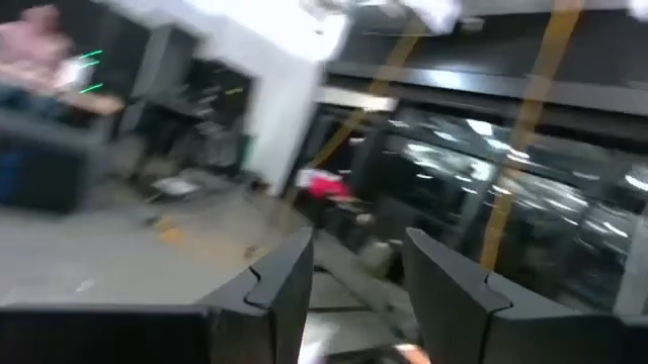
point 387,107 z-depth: 4305 mm
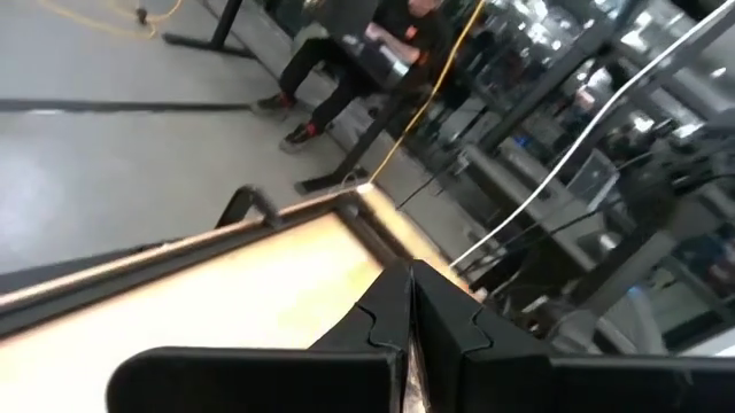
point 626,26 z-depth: 2679 mm
